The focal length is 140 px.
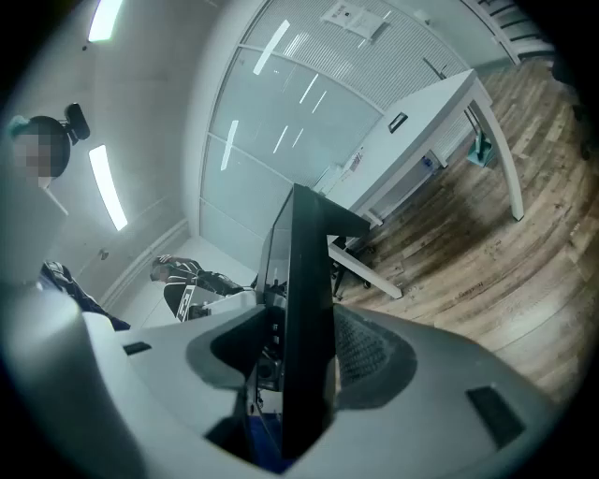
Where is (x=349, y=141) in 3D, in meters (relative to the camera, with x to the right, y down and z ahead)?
(0.471, -0.890, 1.129)

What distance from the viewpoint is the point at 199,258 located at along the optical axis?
2.60 m

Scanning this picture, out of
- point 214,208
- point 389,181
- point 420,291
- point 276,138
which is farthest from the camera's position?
point 214,208

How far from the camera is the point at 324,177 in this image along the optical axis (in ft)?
3.64

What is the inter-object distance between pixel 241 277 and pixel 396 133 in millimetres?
3109

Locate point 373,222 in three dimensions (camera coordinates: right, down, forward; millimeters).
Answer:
(849, -173, 1489)

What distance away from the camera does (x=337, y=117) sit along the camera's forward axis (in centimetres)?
102.5

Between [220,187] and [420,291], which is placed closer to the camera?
[420,291]

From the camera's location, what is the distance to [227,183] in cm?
177.3

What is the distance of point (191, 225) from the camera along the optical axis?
2621mm

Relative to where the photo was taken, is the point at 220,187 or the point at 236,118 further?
the point at 220,187

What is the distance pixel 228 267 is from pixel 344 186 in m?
2.80

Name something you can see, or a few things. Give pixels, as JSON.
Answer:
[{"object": "telephone", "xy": [306, 262]}]

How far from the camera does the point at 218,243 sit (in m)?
2.73

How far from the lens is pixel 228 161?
1.56 m

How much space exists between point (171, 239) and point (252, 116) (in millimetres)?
2708

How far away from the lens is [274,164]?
145.3cm

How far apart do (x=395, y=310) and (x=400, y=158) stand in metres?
0.93
